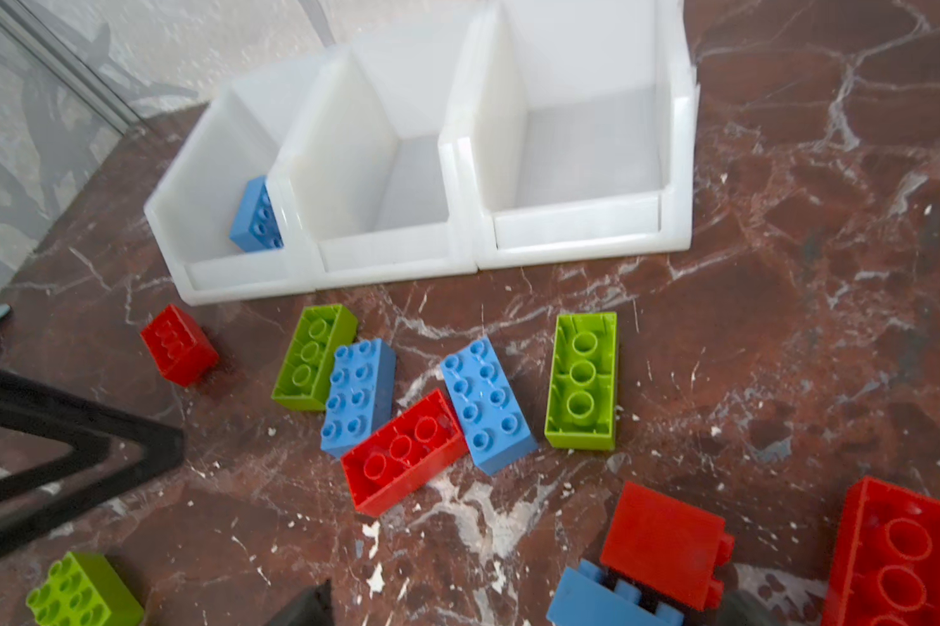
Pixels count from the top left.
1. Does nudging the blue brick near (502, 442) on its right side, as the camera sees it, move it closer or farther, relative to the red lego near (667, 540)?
farther
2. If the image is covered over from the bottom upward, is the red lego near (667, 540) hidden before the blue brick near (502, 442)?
yes
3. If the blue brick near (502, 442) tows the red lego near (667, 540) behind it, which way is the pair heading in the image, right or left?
left
